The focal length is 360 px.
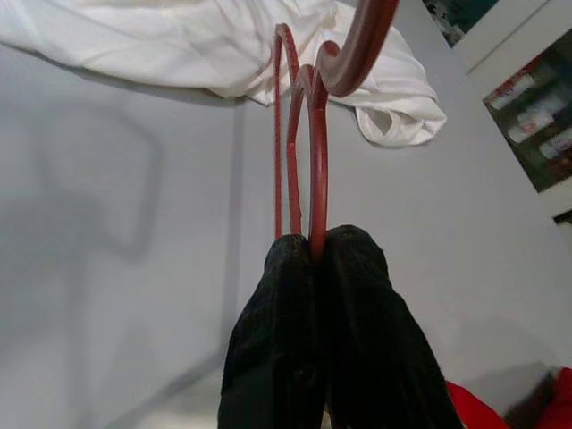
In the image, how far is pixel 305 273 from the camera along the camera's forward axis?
0.07 m

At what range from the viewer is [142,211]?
0.676 feet

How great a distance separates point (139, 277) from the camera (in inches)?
7.42

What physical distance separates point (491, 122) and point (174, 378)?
21.16 inches

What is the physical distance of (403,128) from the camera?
1.223 ft

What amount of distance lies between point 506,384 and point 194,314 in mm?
255

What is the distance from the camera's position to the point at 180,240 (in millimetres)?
209

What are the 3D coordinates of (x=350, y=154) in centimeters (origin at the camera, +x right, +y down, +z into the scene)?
(6.1, -5.3, 32.3)

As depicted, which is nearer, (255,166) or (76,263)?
(76,263)

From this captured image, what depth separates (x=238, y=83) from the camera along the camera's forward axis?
274 mm

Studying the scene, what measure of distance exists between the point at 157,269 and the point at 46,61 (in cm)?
14.7

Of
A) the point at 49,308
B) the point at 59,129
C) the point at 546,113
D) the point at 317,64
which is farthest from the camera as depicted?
the point at 546,113

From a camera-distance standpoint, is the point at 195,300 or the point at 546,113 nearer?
the point at 195,300

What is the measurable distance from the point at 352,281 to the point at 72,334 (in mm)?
148

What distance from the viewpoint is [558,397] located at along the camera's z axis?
0.903ft

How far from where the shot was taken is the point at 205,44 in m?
0.26

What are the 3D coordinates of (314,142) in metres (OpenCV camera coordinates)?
(0.008, -0.019, 0.094)

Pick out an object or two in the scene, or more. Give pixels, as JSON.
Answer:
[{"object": "red hanger", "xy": [315, 160]}]
